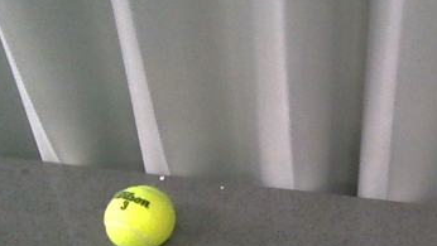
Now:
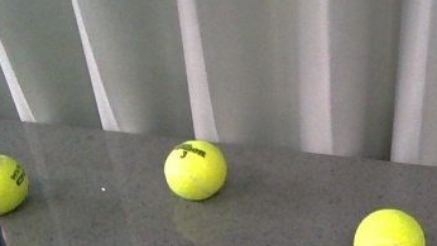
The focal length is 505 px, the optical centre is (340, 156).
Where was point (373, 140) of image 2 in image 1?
[338, 173]
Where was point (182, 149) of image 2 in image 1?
[123, 198]
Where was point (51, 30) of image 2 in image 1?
out of view
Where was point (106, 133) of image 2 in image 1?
[45, 165]
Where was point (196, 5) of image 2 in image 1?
[137, 32]
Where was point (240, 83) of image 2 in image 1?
[191, 113]
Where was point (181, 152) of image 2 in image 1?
[121, 202]
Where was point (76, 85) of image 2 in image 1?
[8, 111]
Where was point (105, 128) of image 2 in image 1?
[44, 158]
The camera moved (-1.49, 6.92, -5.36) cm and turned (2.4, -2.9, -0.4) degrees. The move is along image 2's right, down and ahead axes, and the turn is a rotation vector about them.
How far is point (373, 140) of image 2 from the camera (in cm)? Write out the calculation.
Match in image 1: (338, 173)
Lens distortion: small
Without the rotation = (338, 173) rotated by (-2.4, 2.9, 0.4) degrees = (363, 194)
Shift in y = 194 - 140 = 54 px
Pixels from centre = 194 - 156 = 38 px
Depth = (focal length × move down - pixels from centre × move ahead) / shift = (505 × 6.92 - 38 × (-5.36)) / 54 = (3494.6 - (-203.68)) / 54 = 3698.28 / 54 = 68.5 cm
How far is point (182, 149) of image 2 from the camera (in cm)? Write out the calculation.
Match in image 1: (123, 198)
Lens distortion: small
Without the rotation = (123, 198) rotated by (-2.4, 2.9, 0.4) degrees = (151, 217)
Shift in y = 217 - 149 = 68 px
Pixels from centre = 217 - 156 = 61 px
Depth = (focal length × move down - pixels from centre × move ahead) / shift = (505 × 6.92 - 61 × (-5.36)) / 68 = (3494.6 - (-326.96)) / 68 = 3821.56 / 68 = 56.2 cm
